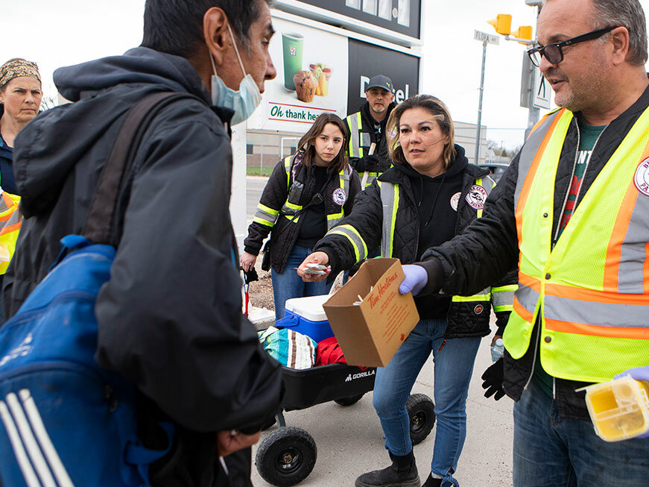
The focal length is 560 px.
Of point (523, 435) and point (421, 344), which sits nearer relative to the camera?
point (523, 435)

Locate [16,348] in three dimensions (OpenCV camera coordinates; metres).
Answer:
(-0.49, 0.17, 0.93)

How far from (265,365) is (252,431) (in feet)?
0.76

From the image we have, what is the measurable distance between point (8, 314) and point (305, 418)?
2.91 metres

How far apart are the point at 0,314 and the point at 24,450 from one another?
2.75 metres

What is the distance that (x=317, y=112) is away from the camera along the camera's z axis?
20.9 feet

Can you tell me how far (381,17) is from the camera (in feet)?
22.6

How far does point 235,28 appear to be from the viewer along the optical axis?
135cm

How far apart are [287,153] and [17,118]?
37.7 meters

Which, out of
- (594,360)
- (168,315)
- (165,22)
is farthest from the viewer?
(594,360)

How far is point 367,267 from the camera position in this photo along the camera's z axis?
7.31 feet

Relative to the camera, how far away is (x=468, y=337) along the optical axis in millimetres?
2806

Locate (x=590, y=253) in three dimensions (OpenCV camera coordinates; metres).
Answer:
(0.78, 0.03, 1.63)

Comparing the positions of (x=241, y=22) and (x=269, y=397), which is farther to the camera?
(x=241, y=22)

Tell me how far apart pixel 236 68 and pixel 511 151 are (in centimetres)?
3564

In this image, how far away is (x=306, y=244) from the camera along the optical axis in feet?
14.8

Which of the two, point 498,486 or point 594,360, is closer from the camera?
point 594,360

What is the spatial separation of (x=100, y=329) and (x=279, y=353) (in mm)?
2403

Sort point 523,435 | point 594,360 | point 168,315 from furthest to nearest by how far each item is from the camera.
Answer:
point 523,435
point 594,360
point 168,315

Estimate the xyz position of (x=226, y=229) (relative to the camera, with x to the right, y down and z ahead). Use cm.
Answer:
(-18, -3, 106)

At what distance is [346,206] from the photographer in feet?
14.9

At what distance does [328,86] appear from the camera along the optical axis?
21.3 ft

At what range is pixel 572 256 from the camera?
5.47 feet
